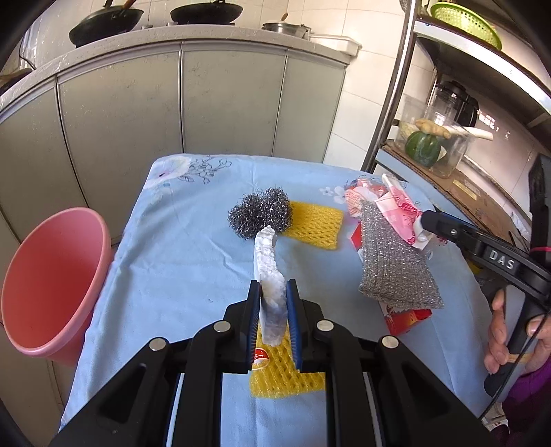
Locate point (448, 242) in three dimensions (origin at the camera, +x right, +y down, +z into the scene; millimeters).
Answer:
(308, 17, 280)

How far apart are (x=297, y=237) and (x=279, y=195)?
2.09 inches

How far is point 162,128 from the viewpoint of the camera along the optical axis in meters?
0.563

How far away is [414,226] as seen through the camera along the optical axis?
7.45 inches

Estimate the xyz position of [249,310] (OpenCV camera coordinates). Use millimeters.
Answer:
(-11, 34, 89)

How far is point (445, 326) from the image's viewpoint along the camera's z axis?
0.589ft

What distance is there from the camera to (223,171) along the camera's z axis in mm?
315

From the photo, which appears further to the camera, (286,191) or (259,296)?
(286,191)

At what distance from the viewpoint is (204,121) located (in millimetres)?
640

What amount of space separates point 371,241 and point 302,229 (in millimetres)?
82

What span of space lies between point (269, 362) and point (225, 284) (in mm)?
88

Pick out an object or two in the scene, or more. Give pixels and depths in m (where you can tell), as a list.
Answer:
- round grey steel-wool scourer (260, 216): 0.218 m
- light blue flowered tablecloth (179, 248): 0.215 m
- pink plastic bucket (48, 279)
- yellow foam mesh sleeve (285, 371)
- crumpled white foam strip (269, 275): 0.133 m

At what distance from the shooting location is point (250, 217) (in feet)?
0.710

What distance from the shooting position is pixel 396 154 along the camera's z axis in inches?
17.60

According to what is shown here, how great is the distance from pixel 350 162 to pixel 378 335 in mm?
1040

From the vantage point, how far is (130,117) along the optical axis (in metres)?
0.465

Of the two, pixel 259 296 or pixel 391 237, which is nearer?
pixel 259 296

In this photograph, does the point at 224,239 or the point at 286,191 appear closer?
the point at 224,239
